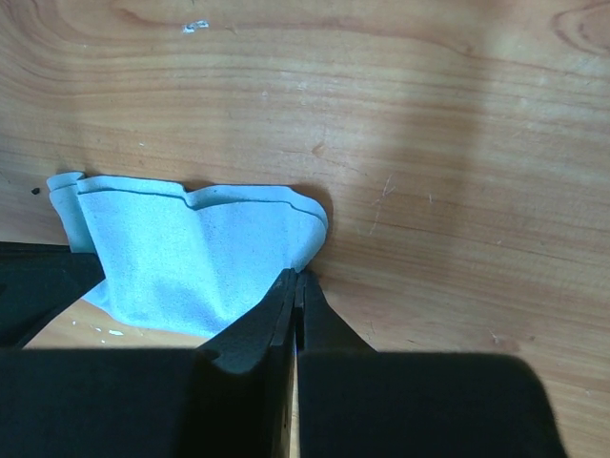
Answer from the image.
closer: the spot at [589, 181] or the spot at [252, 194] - the spot at [589, 181]
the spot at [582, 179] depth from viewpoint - 10.7 centimeters
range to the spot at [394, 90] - 11.3 centimeters
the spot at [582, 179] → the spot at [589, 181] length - 0.2 centimeters
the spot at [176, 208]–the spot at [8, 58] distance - 8.4 centimeters
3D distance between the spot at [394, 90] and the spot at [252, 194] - 5.9 centimeters
